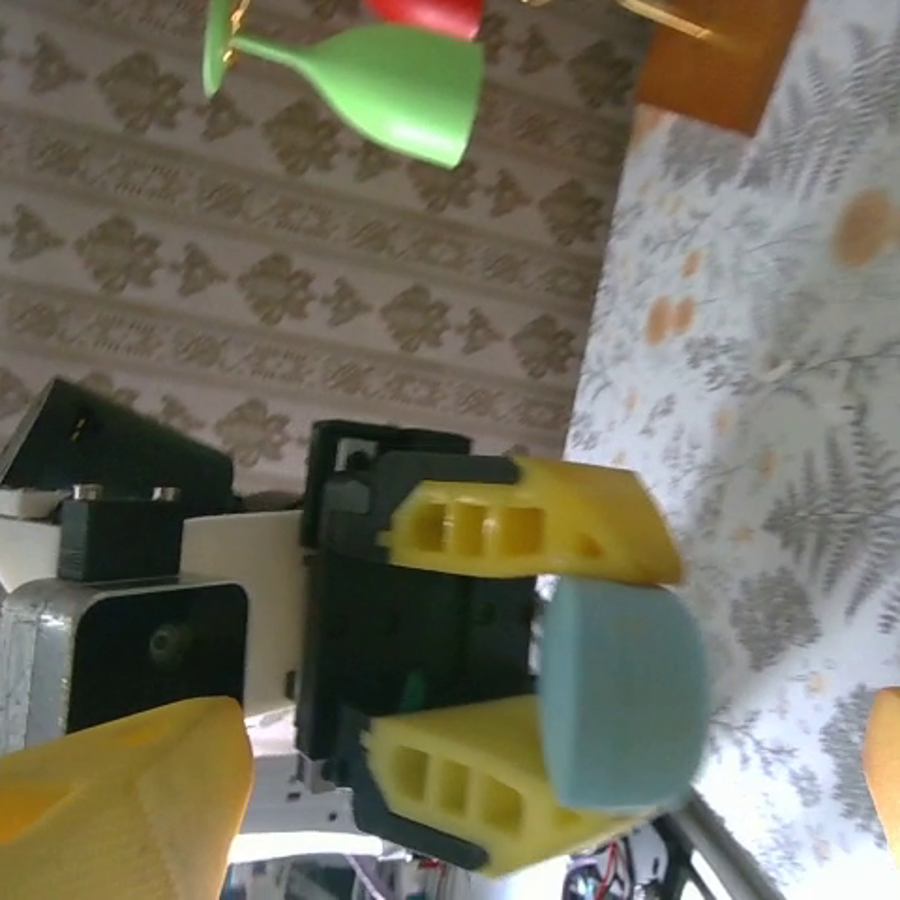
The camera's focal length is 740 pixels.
From the fingertips, the distance to the light-blue capsule comes to 30 mm.
